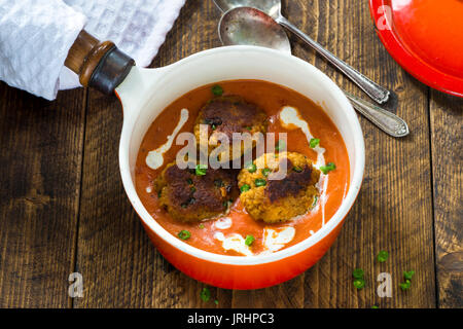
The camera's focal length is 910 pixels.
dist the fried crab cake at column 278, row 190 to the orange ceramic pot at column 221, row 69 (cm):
10.2
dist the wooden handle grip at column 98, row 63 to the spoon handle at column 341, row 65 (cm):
20.6
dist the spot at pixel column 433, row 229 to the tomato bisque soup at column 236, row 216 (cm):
16.2
